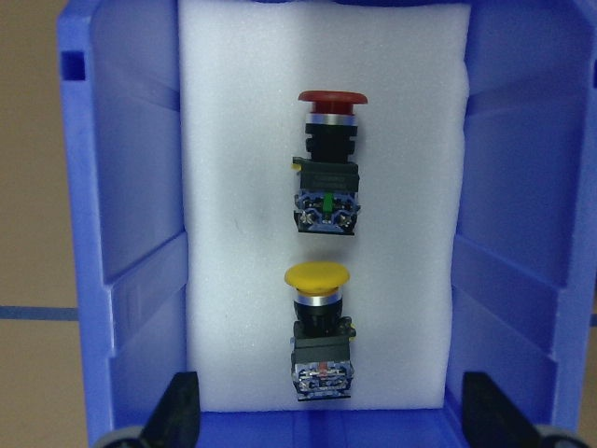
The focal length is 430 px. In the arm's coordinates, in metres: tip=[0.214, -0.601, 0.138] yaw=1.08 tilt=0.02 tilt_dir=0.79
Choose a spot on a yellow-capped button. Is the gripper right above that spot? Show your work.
Yellow-capped button: pixel (317, 318)
Spot straight below the gripper: (321, 307)
Error right in the image: about -0.002 m
Error up in the image: about -0.007 m
Image right, in the arm's axes = (cos(yaw), sin(yaw)) = (cos(1.08), sin(1.08)) = (0.471, 0.882)
Image up, in the arm's axes = (-sin(yaw), cos(yaw)) = (-0.882, 0.471)
Move = error right * image right + error up * image up = -0.002 * (0.471, 0.882) + (-0.007) * (-0.882, 0.471) = (0.005, -0.005) m
Target = tip + move = (0.214, -0.601) + (0.005, -0.005) = (0.219, -0.606) m
Distance to move = sqrt(0.005^2 + (-0.005)^2) = 0.007 m
Lined up (within 0.02 m)? 0.007 < 0.02, so yes
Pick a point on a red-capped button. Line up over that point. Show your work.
Red-capped button: pixel (328, 159)
Spot straight below the gripper: (321, 307)
Error right in the image: about 0.005 m
Error up in the image: about 0.083 m
Image right, in the arm's axes = (cos(yaw), sin(yaw)) = (cos(1.08), sin(1.08)) = (0.471, 0.882)
Image up, in the arm's axes = (-sin(yaw), cos(yaw)) = (-0.882, 0.471)
Move = error right * image right + error up * image up = 0.005 * (0.471, 0.882) + 0.083 * (-0.882, 0.471) = (-0.071, 0.044) m
Target = tip + move = (0.214, -0.601) + (-0.071, 0.044) = (0.143, -0.557) m
Distance to move = sqrt((-0.071)^2 + 0.044^2) = 0.084 m
Lined up to begin with (within 0.02 m)? 0.084 >= 0.02, so no
